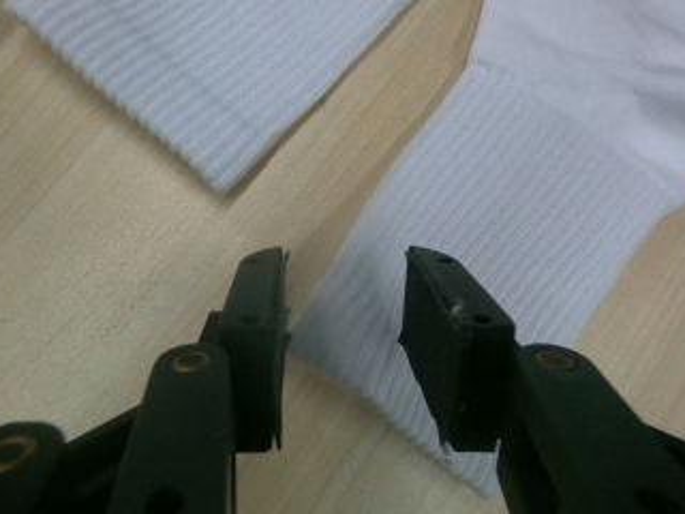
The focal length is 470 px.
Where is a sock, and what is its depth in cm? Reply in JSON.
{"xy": [591, 118], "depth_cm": 14.5}
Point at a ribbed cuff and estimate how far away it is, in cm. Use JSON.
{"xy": [508, 191], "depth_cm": 13.8}
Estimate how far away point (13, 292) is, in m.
0.116
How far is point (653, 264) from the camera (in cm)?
14.3
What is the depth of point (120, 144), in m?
0.123
